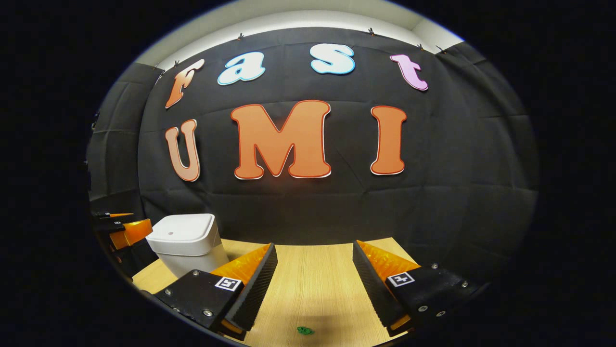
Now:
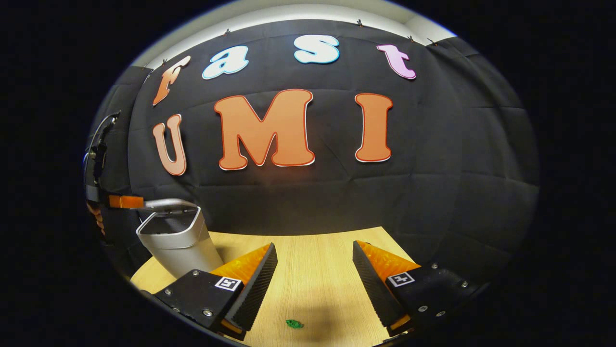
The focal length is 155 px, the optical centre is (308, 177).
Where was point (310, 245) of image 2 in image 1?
[322, 255]
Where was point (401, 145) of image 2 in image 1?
[414, 158]
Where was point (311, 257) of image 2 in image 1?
[322, 267]
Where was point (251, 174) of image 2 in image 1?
[267, 184]
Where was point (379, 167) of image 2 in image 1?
[393, 180]
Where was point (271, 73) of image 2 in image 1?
[288, 83]
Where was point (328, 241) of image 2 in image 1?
[340, 251]
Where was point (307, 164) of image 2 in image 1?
[323, 176]
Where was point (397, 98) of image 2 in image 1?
[411, 111]
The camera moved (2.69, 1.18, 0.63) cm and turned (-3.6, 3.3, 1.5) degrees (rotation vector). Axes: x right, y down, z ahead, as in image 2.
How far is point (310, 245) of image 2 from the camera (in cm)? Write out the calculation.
In image 1: (322, 255)
Lens distortion: too large to triangulate
Depth ≈ 62.6 cm
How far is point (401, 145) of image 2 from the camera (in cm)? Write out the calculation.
In image 1: (414, 158)
Lens distortion: too large to triangulate
Depth ≈ 56.7 cm
